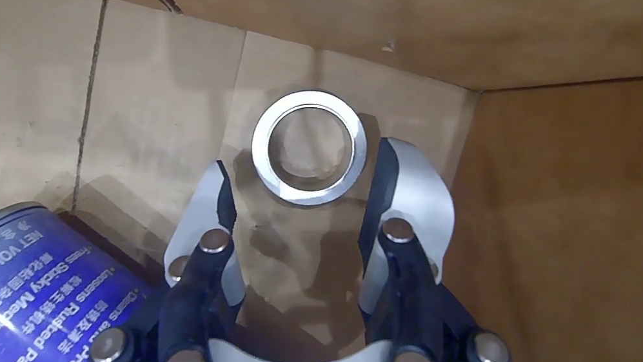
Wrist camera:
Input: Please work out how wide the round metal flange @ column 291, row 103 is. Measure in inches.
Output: 2.1 inches
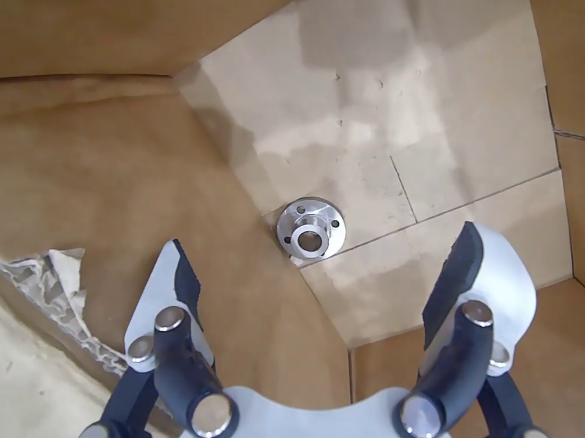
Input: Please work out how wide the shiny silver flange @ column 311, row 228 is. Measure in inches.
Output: 2.2 inches
